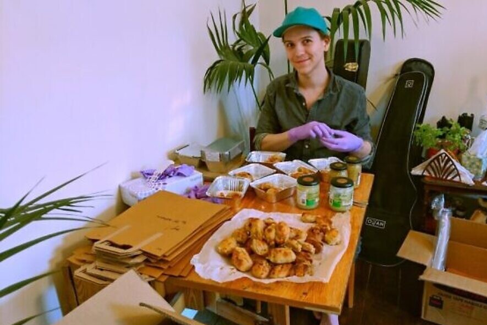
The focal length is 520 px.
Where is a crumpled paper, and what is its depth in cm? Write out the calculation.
Pixel: (230, 274)
Endpoints: (191, 259), (348, 242)
Apparent span = √((348 - 191)² + (259 - 242)²) = 158 px
Actual span ≈ 43.7 cm
Distance from the camera = focal length · actual span / apparent span = 520 · 43.7 / 158 = 143.8 cm
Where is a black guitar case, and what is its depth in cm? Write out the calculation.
Pixel: (395, 166)
Endpoints: (378, 263), (416, 58)
Apparent span = √((416 - 378)² + (263 - 58)²) = 208 px
Actual span ≈ 109.5 cm
Distance from the camera = focal length · actual span / apparent span = 520 · 109.5 / 208 = 273.8 cm
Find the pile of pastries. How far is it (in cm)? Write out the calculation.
Pixel: (278, 245)
Endpoints: (217, 252), (340, 237)
Apparent span = √((340 - 217)² + (252 - 237)²) = 124 px
Actual span ≈ 34.6 cm
Distance from the camera = focal length · actual span / apparent span = 520 · 34.6 / 124 = 145.1 cm
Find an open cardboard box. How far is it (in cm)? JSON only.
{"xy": [122, 323], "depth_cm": 128.6}
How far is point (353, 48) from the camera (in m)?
2.772
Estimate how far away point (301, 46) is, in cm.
208.3
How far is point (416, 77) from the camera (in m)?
2.759
